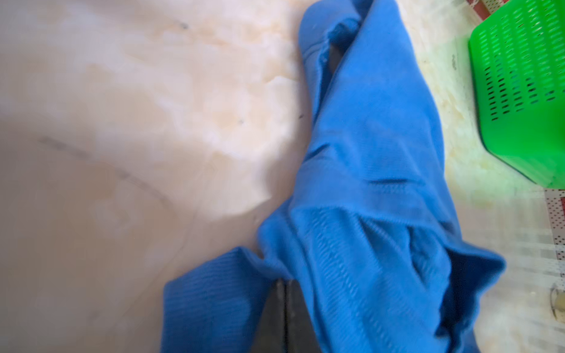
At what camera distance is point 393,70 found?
0.140 metres

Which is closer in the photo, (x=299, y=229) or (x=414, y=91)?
(x=299, y=229)

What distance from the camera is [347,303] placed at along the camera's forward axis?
0.106 metres

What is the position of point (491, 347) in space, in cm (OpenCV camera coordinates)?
(23.0, 17.6, 22.4)

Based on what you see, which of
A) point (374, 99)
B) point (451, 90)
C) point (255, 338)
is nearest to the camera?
point (255, 338)

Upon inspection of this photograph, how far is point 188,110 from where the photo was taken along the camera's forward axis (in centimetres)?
9.8

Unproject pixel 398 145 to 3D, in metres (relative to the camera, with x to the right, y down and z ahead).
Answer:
(0.072, -0.018, 0.127)

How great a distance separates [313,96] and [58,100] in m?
0.114

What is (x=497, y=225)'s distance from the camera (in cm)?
28.1

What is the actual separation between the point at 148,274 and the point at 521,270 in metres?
0.477

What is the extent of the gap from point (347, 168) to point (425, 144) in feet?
0.233

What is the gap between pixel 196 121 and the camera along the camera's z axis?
99 mm

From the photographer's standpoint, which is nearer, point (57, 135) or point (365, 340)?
point (57, 135)

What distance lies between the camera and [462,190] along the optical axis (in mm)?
239

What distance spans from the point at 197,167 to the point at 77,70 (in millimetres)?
55

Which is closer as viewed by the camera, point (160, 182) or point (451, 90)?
point (160, 182)

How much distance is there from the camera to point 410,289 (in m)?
0.114

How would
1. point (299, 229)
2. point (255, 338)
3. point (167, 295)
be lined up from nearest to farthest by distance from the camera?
point (255, 338)
point (167, 295)
point (299, 229)

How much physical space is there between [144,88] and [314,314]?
0.127 m

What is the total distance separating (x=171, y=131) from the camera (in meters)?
0.093

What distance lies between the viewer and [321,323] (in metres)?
0.103

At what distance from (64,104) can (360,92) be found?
14.1 centimetres

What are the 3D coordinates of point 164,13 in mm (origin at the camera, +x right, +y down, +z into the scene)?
(-57, -73, 98)
